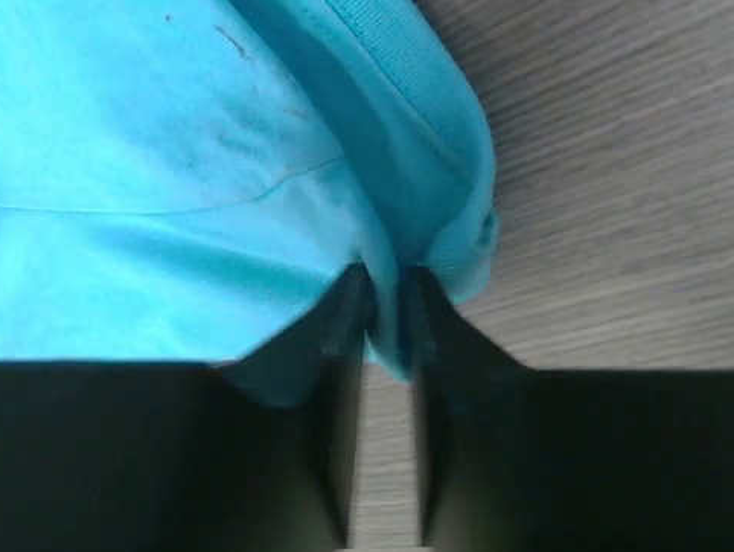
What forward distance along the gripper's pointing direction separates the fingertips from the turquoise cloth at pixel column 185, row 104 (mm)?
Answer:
36 mm from the fingertips.
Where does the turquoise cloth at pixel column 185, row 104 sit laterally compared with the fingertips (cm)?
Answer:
Something like 5.2 cm left.
